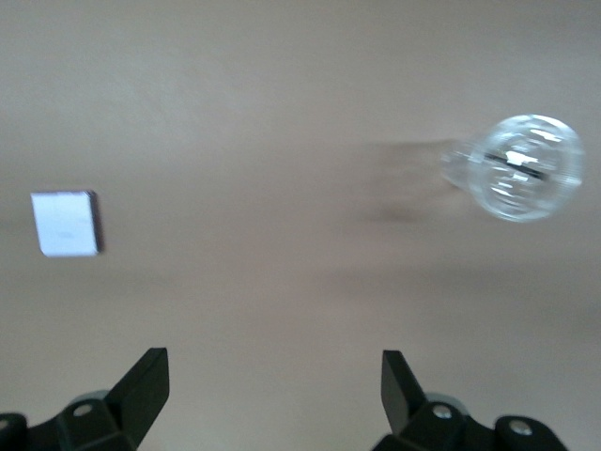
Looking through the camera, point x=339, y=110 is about 46cm away.
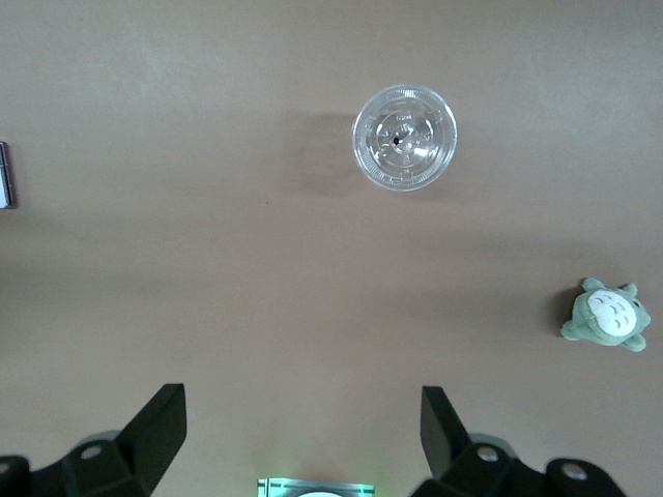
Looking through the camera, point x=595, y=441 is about 64cm away.
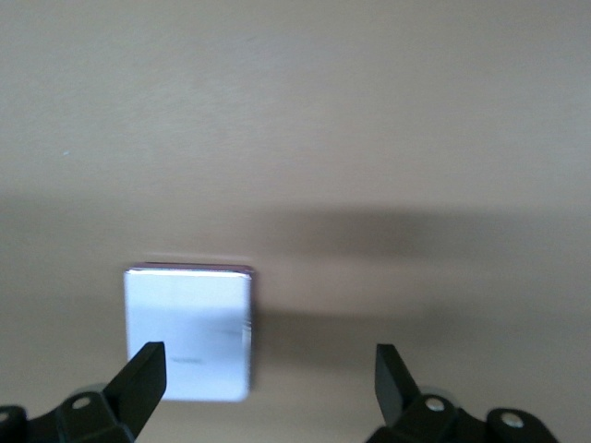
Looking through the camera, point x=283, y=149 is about 21cm away.
